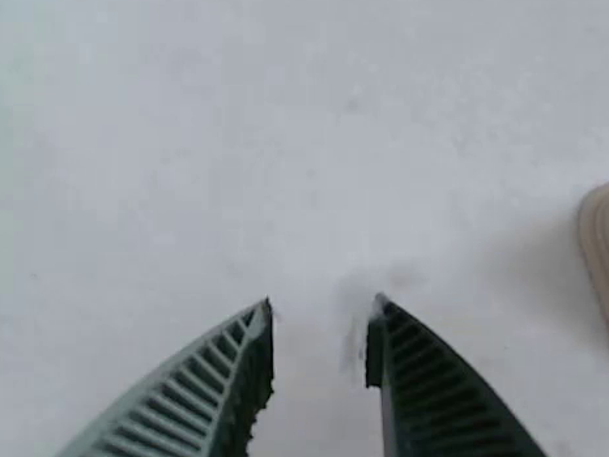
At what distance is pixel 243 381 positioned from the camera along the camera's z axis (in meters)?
0.11

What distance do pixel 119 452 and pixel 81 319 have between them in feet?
0.32

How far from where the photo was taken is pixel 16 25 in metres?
0.20

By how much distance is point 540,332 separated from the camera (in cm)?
17.8

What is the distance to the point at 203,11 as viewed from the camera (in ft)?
0.67

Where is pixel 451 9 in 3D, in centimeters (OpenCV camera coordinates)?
(5.1, -7.7, 20.5)

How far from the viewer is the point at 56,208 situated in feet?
0.61

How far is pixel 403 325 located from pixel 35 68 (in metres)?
0.15

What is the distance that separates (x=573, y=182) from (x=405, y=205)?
0.05 meters

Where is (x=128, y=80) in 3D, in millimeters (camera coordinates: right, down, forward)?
(-59, -50, 197)

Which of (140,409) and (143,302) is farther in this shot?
(143,302)

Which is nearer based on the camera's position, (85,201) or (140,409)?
(140,409)

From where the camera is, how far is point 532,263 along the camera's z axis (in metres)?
0.18

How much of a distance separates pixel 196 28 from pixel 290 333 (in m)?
0.11

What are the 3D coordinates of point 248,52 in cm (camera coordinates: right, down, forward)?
(-1.9, -6.0, 20.0)

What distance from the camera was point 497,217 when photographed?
186mm

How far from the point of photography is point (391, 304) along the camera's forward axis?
128mm

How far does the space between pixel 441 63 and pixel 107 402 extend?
0.15 m

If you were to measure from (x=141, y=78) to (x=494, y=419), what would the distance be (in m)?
0.16

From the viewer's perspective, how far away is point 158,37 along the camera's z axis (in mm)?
201
